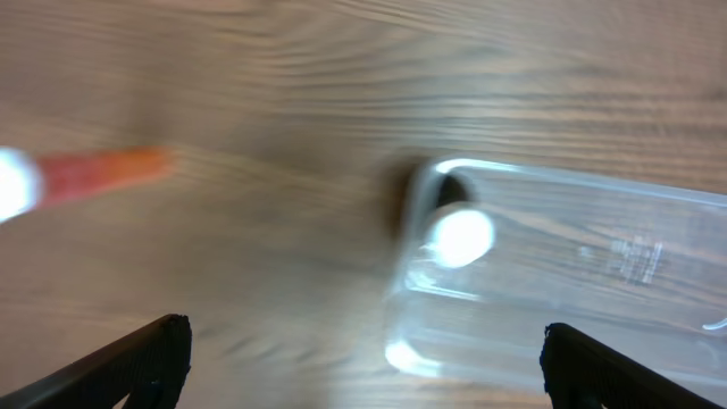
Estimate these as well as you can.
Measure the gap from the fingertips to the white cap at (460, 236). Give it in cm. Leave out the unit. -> 10.8
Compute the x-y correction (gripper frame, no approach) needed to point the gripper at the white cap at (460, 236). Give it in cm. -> right 5.0 / down 2.6
